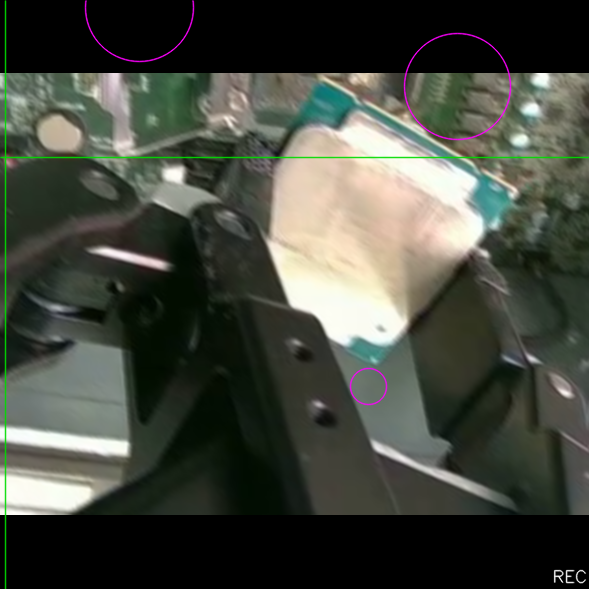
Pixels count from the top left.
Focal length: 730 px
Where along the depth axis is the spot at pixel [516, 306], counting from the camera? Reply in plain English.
Depth: 34.6 centimetres.

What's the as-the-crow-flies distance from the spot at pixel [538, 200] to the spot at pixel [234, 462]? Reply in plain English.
~30.2 centimetres

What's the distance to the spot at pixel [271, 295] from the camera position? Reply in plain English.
9.9 centimetres, roughly.

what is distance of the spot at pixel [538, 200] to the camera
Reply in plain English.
Approximately 34.6 centimetres.

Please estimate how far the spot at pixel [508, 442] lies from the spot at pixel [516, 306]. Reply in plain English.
Around 24.8 centimetres, point to point.

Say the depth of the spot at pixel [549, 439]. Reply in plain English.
I'd estimate 10.0 centimetres.

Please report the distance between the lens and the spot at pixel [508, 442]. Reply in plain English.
Roughly 10.9 centimetres.

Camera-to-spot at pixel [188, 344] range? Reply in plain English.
The camera is 10.6 centimetres from the spot at pixel [188, 344].

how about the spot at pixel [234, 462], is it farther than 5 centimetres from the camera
Yes

